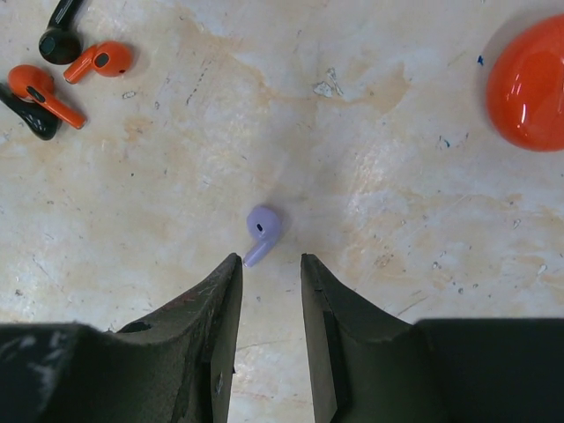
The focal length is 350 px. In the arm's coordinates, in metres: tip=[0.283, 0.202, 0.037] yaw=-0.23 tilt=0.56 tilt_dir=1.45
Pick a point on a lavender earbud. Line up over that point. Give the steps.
Lavender earbud: pixel (263, 222)
Spot straight below the gripper: (276, 241)
Error right in the picture: about -0.007 m
Error up in the picture: about 0.010 m
Picture right, in the arm's axes = (cos(yaw), sin(yaw)) = (cos(-0.23), sin(-0.23)) = (0.974, -0.228)
Picture up, in the arm's axes = (-sin(yaw), cos(yaw)) = (0.228, 0.974)
Move = error right * picture right + error up * picture up = -0.007 * (0.974, -0.228) + 0.010 * (0.228, 0.974) = (-0.005, 0.011) m
Goal = tip + move = (0.283, 0.202) + (-0.005, 0.011) = (0.278, 0.213) m
Length of the move = sqrt((-0.005)^2 + 0.011^2) = 0.012 m
Lined up already (within 0.02 m)? 0.012 < 0.02, so yes
